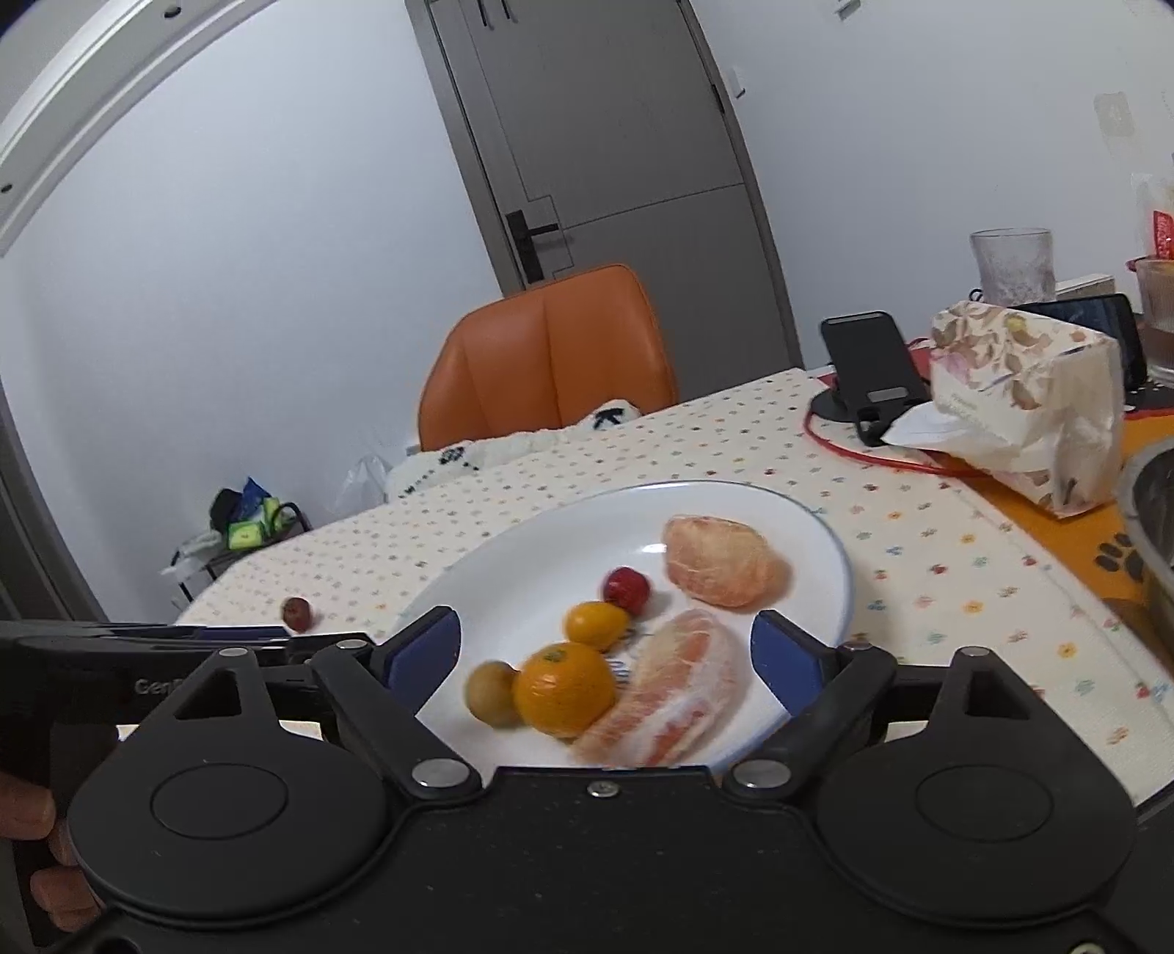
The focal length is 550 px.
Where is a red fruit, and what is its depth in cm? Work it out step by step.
Pixel: (625, 588)
Opposite edges: (606, 577), (646, 600)
Apparent span = √((646 − 606)² + (600 − 577)²) = 46 px
Real span ≈ 2.1 cm
Depth = focal length × real span / apparent span = 550 × 2.1 / 46 = 25.1 cm
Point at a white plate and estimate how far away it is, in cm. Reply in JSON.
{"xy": [511, 591], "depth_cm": 28.5}
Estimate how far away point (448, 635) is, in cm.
12.4
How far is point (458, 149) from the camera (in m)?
1.411
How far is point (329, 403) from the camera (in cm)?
168.9
